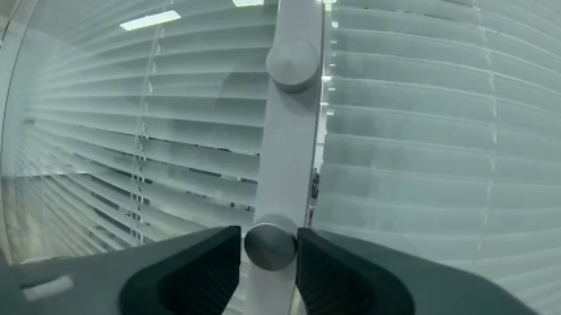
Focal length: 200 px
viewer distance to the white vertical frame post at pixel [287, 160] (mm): 115
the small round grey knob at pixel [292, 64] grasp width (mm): 29
